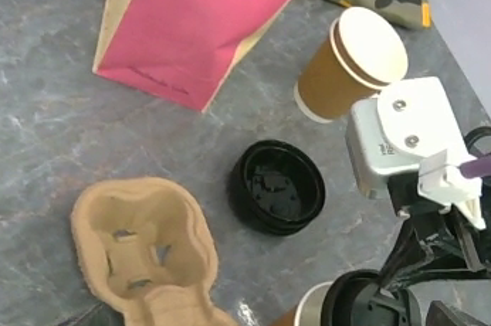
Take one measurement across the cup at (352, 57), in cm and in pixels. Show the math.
Actual span ≈ 12.5 cm
Opposite edges: (294, 93), (395, 31)
Apparent span = √((395 − 294)² + (93 − 31)²) = 119 px
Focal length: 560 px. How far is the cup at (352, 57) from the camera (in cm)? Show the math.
Depth = focal length × actual span / apparent span = 560 × 12.5 / 119 = 58.8 cm
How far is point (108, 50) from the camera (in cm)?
47.1
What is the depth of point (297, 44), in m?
0.66
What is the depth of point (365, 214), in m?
0.62
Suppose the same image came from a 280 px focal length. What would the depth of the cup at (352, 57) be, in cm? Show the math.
Depth = focal length × actual span / apparent span = 280 × 12.5 / 119 = 29.4 cm
